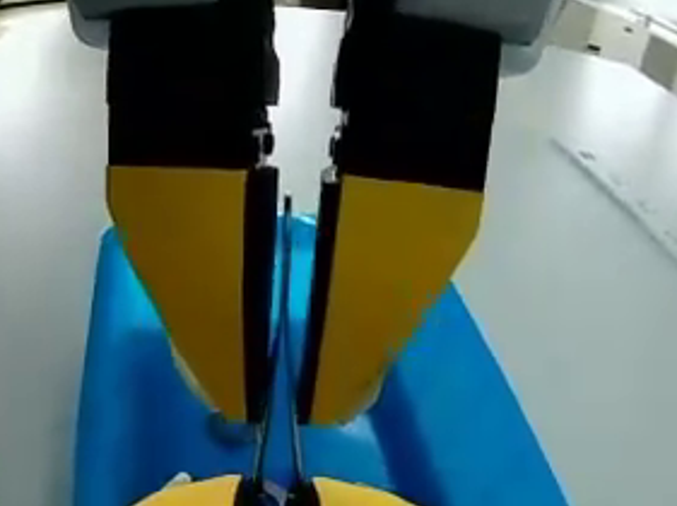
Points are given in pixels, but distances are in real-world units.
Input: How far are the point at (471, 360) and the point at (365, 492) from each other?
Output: 7.2 centimeters
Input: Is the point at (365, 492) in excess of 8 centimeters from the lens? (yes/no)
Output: yes
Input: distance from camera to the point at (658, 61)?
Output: 254.8 centimeters
